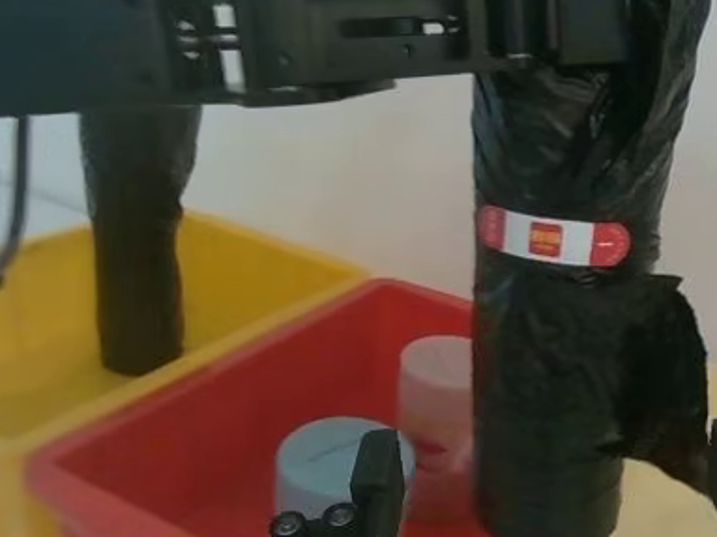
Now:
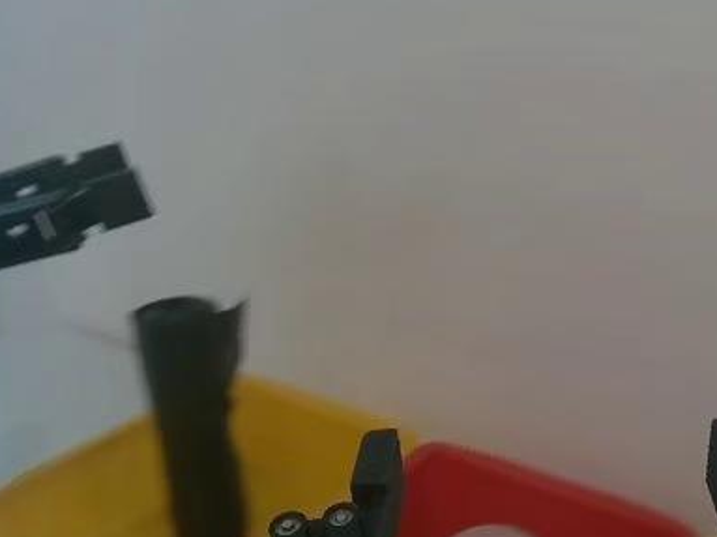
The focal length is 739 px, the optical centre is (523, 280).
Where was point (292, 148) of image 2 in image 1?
out of view
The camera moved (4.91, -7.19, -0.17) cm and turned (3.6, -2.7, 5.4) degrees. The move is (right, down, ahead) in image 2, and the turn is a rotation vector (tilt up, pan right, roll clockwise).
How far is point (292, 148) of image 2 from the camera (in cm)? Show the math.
In image 1: out of view, so can't triangulate
Depth ≈ 51.0 cm
